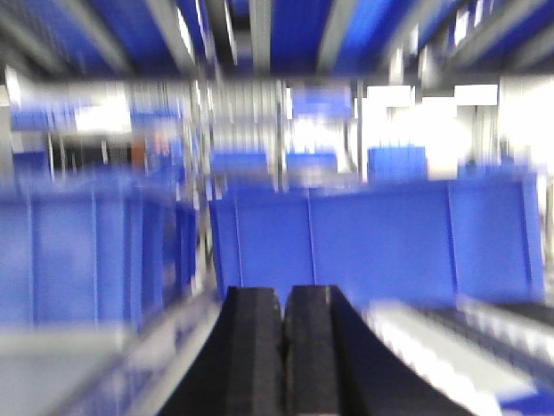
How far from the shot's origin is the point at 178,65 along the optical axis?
3.120 ft

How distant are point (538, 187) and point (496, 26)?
0.427 metres

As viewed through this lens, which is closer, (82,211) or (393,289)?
(82,211)

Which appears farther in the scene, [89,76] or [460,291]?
[89,76]

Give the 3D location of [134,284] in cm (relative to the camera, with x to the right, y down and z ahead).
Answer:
(-15.2, 8.2, 47.6)

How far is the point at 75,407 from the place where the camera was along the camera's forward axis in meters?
0.285

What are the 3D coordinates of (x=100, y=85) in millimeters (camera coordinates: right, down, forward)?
(-393, -274, 980)

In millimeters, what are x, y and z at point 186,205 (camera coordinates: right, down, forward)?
(-146, -4, 711)

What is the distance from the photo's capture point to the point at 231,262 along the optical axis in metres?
0.609

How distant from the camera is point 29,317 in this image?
44.8 centimetres

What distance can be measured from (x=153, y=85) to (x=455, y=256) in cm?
72.3

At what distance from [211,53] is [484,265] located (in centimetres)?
69.1

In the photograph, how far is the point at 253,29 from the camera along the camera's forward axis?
2.717 feet

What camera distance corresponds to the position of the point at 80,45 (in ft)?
2.964

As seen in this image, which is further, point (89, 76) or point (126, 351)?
point (89, 76)

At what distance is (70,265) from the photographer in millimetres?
452

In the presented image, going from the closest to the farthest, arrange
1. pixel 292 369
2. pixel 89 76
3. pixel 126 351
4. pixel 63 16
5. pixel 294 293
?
pixel 292 369
pixel 294 293
pixel 126 351
pixel 63 16
pixel 89 76

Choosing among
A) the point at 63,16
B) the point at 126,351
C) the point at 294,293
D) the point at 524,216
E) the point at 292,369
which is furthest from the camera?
the point at 63,16

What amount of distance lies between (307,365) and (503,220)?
1.870 feet

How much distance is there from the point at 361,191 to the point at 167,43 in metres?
0.543

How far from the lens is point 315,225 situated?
1.979 ft

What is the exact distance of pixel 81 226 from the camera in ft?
1.483

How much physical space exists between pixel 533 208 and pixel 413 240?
15.2 cm
